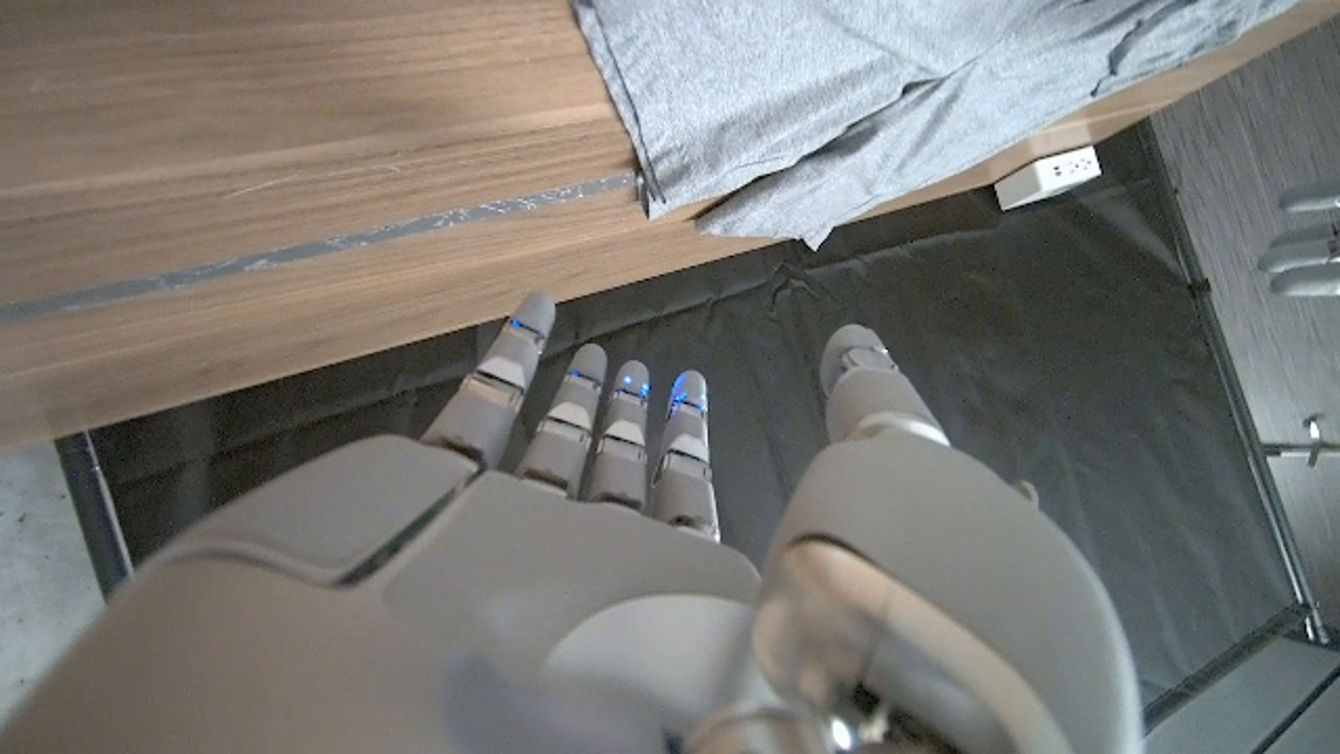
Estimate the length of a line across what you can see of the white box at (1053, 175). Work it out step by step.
Real size ≈ 17.5 cm
Endpoints: (997, 194), (1097, 161)
Size in pixels = √((1097 − 997)² + (194 − 161)²) = 105 px
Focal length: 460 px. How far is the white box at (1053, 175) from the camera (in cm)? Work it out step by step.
Depth = focal length × real size ÷ size in pixels = 460 × 17.5 ÷ 105 = 76.7 cm
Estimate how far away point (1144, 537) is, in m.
0.775
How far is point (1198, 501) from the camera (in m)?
0.818
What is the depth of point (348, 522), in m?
0.061
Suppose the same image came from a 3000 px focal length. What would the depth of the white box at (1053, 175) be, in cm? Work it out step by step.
Depth = focal length × real size ÷ size in pixels = 3000 × 17.5 ÷ 105 = 500.0 cm
